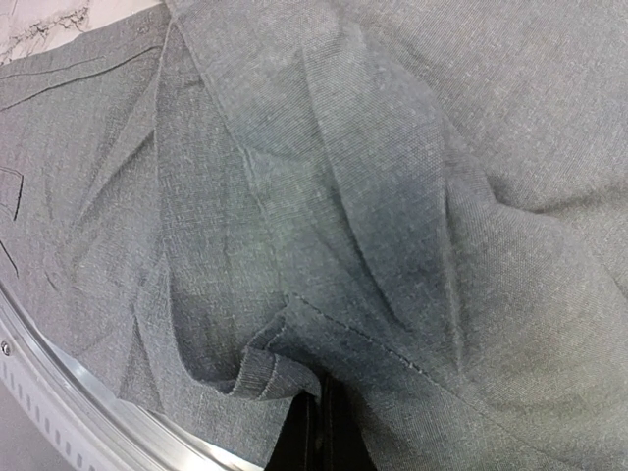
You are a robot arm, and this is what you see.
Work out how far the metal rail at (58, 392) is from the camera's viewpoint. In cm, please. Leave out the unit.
13.7
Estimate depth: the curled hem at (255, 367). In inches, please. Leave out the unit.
3.9
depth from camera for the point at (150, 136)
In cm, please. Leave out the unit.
10.7
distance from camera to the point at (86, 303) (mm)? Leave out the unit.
119
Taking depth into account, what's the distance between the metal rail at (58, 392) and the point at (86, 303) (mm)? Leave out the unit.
75
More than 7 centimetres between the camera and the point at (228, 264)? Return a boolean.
True
